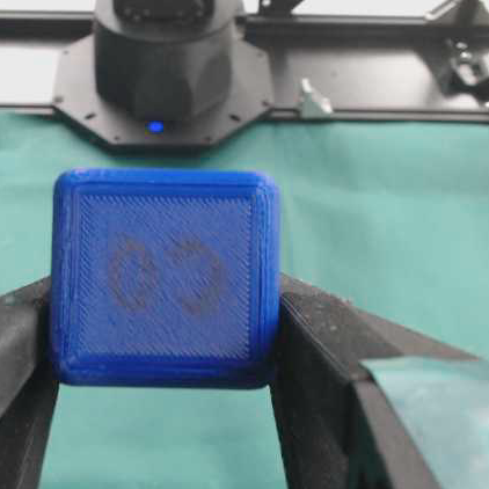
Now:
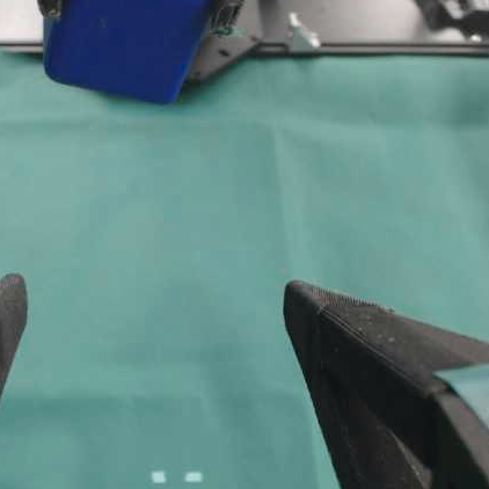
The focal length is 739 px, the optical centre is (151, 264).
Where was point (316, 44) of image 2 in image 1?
[328, 110]
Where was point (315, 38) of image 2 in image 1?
[327, 104]
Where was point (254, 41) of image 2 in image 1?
[265, 106]
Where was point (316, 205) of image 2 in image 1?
[330, 276]
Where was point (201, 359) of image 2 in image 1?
[210, 440]
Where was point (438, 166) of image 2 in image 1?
[455, 236]
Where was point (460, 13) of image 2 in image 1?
[473, 79]
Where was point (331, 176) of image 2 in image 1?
[345, 246]
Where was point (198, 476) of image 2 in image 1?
out of view
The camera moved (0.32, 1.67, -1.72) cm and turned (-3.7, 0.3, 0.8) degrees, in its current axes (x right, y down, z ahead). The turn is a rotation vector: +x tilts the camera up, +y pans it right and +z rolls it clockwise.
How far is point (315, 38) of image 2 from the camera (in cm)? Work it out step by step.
Match in image 1: (327, 104)
Lens distortion: small
Corrected for the turn = (327, 104) rotated by (3.7, -0.3, -0.8) degrees = (323, 51)
Disparity in y = 51 - 38 = 13 px
Pixels from centre = 51 - 264 = -213 px
Depth = (focal length × move down - pixels from centre × move ahead) / disparity = (739 × 1.67 - (-213) × (-1.72)) / 13 = (1234.13 - 366.36) / 13 = 867.77 / 13 = 66.8 cm
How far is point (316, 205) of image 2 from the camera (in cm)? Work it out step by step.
Match in image 1: (330, 276)
Lens distortion: small
Corrected for the turn = (330, 276) rotated by (3.7, -0.3, -0.8) degrees = (326, 226)
Disparity in y = 226 - 205 = 21 px
Pixels from centre = 226 - 264 = -38 px
Depth = (focal length × move down - pixels from centre × move ahead) / disparity = (739 × 1.67 - (-38) × (-1.72)) / 21 = (1234.13 - 65.36) / 21 = 1168.77 / 21 = 55.7 cm
